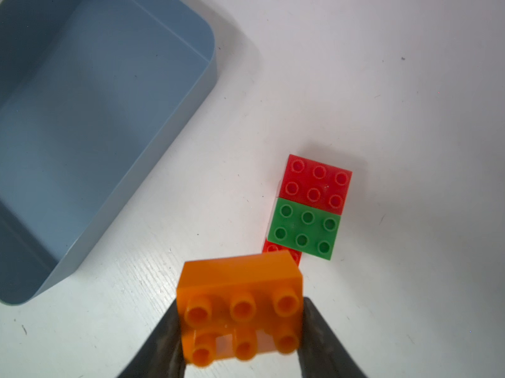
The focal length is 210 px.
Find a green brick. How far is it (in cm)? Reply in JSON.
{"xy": [305, 227], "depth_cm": 15.9}
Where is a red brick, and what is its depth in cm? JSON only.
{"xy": [317, 182], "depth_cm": 16.3}
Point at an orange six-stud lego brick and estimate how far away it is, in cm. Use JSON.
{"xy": [239, 294], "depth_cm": 7.1}
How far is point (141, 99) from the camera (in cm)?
21.1
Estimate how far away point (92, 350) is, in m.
0.202
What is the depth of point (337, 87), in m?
0.199
